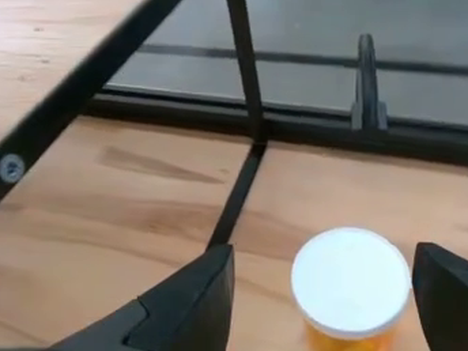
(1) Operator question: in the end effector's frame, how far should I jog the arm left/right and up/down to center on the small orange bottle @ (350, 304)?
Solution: right 1.3 cm / down 4.1 cm
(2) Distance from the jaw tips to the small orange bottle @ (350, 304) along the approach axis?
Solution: 4.4 cm
